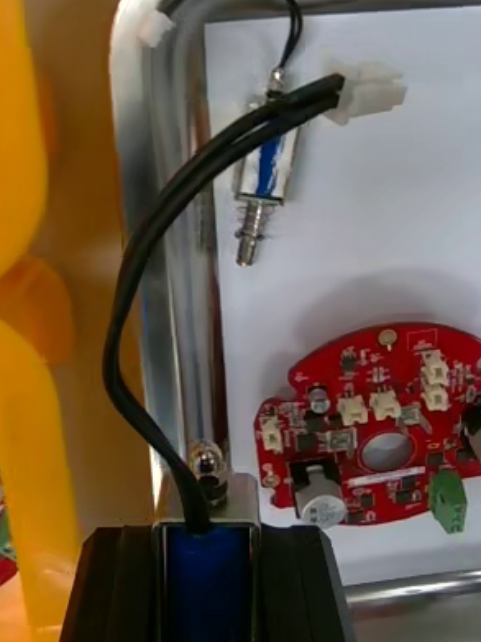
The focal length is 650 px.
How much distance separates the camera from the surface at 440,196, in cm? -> approx. 20.9 centimetres
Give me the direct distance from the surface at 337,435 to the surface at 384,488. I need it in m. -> approx. 0.035 metres
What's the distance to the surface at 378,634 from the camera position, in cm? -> approx. 25.5 centimetres
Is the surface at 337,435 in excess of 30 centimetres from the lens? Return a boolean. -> false
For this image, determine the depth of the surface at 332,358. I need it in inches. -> approx. 8.3 inches
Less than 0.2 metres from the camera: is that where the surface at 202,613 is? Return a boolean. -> true
